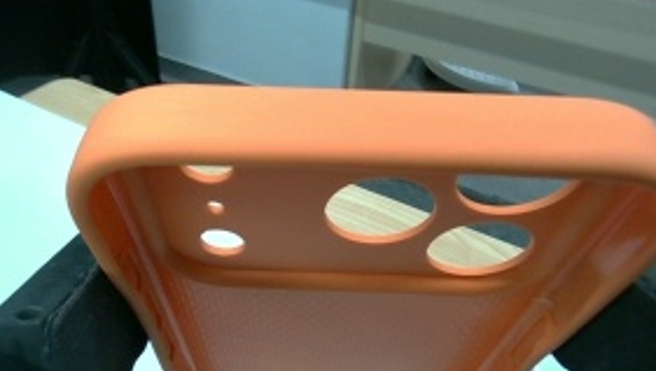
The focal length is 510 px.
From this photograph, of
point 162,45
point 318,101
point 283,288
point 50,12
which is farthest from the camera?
point 162,45

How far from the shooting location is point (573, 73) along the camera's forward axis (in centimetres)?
131.0

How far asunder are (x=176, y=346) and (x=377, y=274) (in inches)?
1.67

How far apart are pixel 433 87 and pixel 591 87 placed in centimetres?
74.4

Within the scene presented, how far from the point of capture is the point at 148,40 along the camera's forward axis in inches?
62.63

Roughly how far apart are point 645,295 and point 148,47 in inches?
67.63

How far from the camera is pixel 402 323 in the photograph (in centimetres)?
8.9

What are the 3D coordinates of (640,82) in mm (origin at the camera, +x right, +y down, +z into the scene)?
(731, -239, 1246)

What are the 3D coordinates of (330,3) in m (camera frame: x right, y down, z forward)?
(0.003, -0.520, 1.482)

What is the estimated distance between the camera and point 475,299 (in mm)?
84

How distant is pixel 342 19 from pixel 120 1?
0.660 metres

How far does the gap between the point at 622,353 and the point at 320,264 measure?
4.6cm

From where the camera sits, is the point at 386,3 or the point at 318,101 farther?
the point at 386,3

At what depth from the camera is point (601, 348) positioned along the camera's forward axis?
8.1cm

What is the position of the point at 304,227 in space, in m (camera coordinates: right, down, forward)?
(-0.003, 0.006, 0.072)

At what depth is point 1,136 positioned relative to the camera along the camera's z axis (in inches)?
21.62

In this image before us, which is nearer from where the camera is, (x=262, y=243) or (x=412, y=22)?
(x=262, y=243)

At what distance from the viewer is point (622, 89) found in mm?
1272

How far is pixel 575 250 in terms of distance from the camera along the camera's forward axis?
74 millimetres

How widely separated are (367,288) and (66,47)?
1.566 metres

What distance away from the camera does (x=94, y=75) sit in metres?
1.596

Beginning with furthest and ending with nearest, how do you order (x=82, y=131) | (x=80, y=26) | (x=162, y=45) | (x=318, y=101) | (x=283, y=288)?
(x=162, y=45) > (x=80, y=26) > (x=82, y=131) > (x=283, y=288) > (x=318, y=101)

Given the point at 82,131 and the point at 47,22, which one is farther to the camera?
the point at 47,22
